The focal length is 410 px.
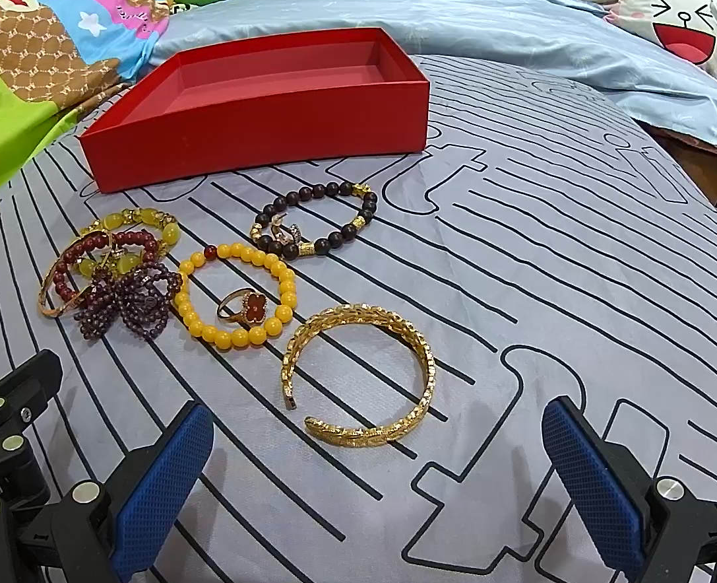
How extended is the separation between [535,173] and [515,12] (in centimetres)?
69.3

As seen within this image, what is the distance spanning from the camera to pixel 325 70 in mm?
414

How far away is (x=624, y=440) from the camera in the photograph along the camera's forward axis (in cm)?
12.3

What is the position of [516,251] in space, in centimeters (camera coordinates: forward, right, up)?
(19.6, 8.0, 2.1)

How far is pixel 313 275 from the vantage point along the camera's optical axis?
0.629 ft

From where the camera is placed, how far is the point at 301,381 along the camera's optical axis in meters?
0.152

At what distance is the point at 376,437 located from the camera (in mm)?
132

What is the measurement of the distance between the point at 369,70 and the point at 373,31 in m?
0.048

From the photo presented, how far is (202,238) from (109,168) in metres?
0.110

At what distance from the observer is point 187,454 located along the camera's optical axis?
9.5cm

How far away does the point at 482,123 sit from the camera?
30.4 cm

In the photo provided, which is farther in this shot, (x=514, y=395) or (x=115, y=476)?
(x=514, y=395)

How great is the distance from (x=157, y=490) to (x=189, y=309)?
109 mm

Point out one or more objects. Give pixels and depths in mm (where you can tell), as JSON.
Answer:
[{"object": "yellow bead bracelet", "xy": [233, 297]}, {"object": "gold open cuff", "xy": [359, 373], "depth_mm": 154}, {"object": "empty red box", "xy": [256, 138], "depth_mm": 244}, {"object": "light blue blanket", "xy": [442, 20], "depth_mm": 521}, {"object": "dark bead bracelet", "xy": [316, 221]}, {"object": "white rabbit cushion", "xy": [680, 13]}]

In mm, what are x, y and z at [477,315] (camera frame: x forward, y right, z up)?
(170, 51, -10)

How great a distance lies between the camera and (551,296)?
174 mm

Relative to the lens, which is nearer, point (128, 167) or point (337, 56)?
point (128, 167)

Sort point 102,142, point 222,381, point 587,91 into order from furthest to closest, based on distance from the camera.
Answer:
point 587,91
point 102,142
point 222,381
